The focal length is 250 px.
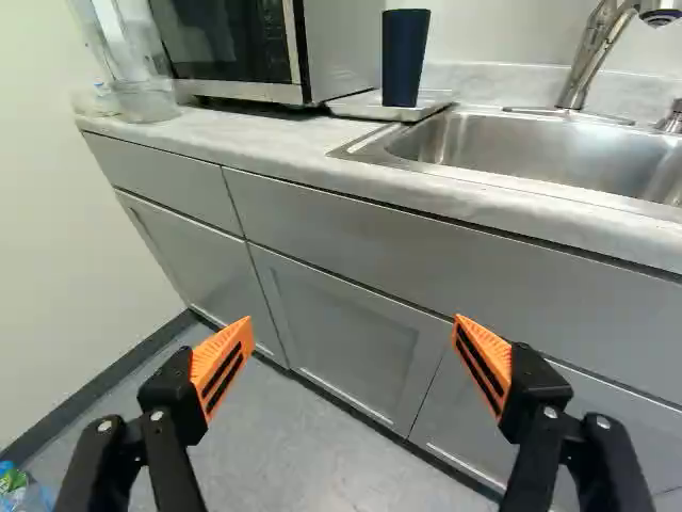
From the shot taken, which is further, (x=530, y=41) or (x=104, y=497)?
(x=530, y=41)

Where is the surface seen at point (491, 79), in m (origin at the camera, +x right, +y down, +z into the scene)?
(0.369, -0.489, 0.654)

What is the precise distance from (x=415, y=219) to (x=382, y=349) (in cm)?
33.8

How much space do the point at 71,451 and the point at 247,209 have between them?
1069 mm

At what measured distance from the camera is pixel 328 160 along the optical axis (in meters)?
0.353

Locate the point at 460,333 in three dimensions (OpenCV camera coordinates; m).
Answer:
(0.073, 0.044, 0.169)

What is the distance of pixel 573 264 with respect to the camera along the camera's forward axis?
255 millimetres

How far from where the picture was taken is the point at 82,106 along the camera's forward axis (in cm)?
70.0

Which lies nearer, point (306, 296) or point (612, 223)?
point (612, 223)

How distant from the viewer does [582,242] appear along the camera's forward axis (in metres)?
0.240

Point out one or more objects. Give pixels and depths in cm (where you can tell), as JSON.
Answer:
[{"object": "cabinet doors", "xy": [341, 331], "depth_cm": 59.1}, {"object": "microwave", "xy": [249, 47]}, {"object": "steel sink", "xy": [532, 150], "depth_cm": 58.7}, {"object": "clear water jug", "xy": [128, 64]}, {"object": "grey tabletop", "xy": [245, 133], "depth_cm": 47.6}, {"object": "dark blue cup", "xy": [404, 43], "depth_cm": 45.2}]

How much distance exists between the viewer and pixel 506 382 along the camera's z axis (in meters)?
0.118

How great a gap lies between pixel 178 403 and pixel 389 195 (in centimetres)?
27.9

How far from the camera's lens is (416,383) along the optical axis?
56.3cm

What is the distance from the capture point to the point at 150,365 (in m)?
1.042

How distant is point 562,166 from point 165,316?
1.492 m

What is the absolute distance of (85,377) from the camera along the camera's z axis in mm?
947

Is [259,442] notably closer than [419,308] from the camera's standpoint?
No
